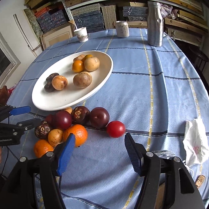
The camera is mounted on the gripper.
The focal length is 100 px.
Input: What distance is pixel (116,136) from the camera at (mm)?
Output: 165 mm from the camera.
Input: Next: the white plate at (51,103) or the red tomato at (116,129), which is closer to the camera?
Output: Should be the red tomato.
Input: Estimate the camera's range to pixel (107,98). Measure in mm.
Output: The camera is 233 mm from pixel (107,98).
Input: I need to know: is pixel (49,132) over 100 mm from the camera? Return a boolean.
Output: true
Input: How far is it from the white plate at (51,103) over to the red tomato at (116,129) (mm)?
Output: That's roughly 177 mm.
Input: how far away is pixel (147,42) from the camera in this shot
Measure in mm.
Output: It's 361 mm away.
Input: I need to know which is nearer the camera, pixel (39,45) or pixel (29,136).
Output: Pixel (29,136) is the nearer one.
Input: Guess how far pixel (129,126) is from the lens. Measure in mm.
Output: Looks like 185 mm.
